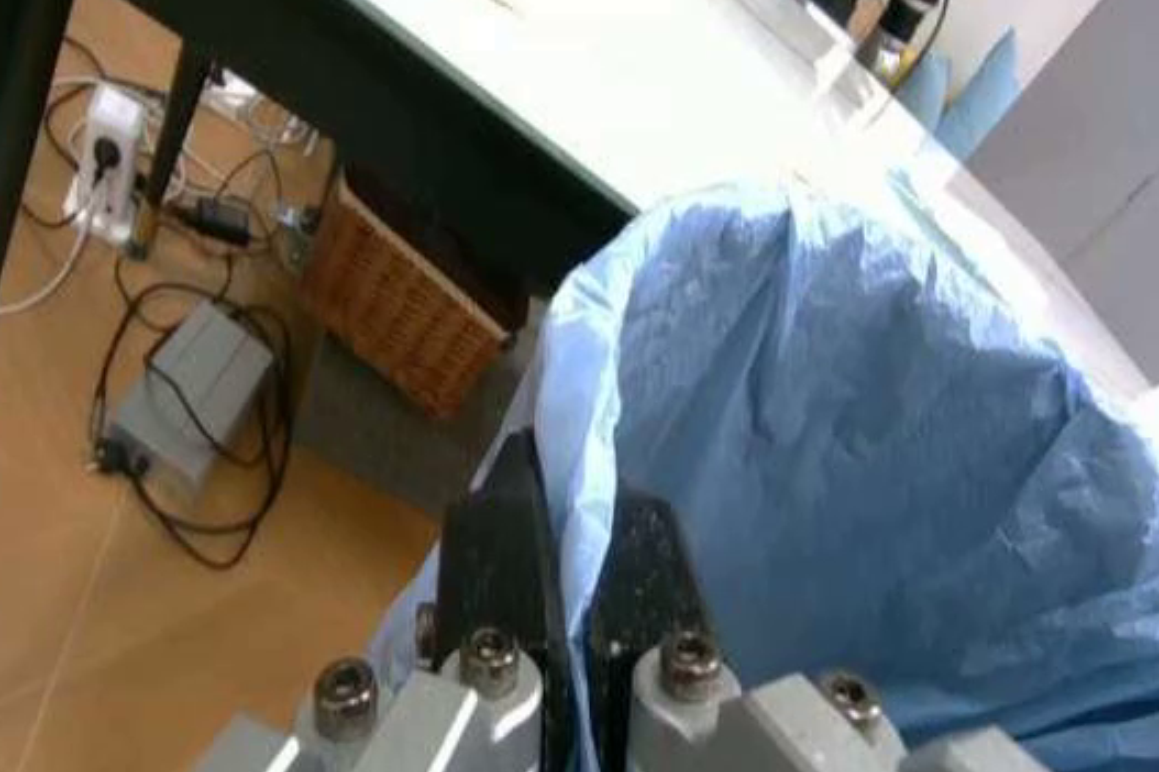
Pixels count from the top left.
Can I get the width of the basket in metres?
Approximately 0.175 m.
